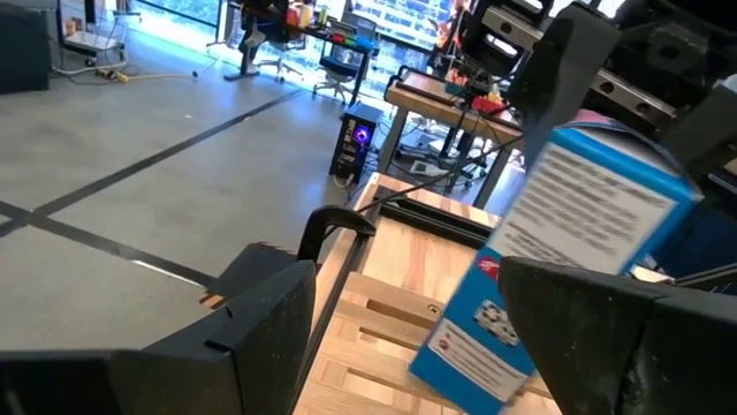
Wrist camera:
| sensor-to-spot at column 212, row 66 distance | 13.3ft |
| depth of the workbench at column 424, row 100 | 5.7ft |
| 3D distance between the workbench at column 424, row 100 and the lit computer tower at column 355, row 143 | 2.9ft |
